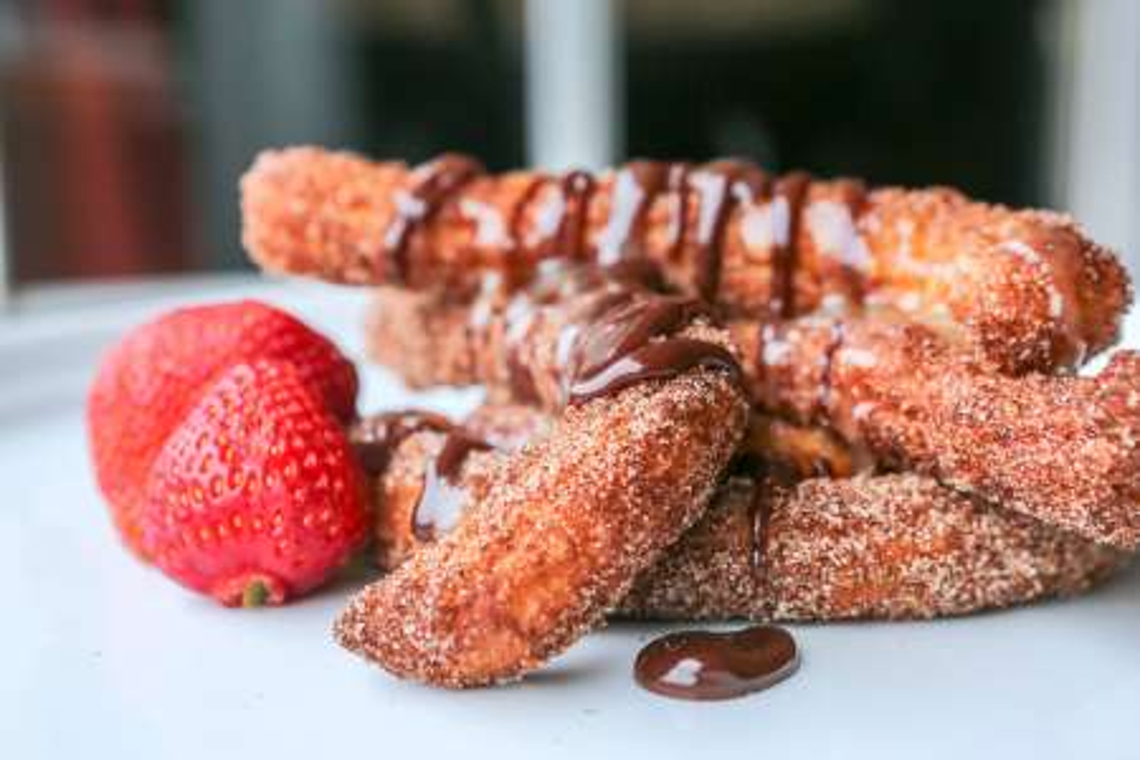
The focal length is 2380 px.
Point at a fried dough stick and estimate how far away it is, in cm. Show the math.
Location: (697, 239)
Endpoints: (241, 193), (1123, 285)
Size in the image = √((1123 - 241)² + (285 - 193)²) = 887 px
Physical size ≈ 12.2 cm
Depth = focal length × physical size / size in the image = 2380 × 12.2 / 887 = 32.7 cm
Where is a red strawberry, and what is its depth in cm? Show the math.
Location: (178, 381)
Endpoints: (92, 442), (302, 325)
Size in the image = √((302 - 92)² + (442 - 325)²) = 240 px
Physical size ≈ 3.2 cm
Depth = focal length × physical size / size in the image = 2380 × 3.2 / 240 = 31.7 cm
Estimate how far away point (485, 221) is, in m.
0.34
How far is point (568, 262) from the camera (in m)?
0.33
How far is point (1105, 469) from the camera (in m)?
0.27
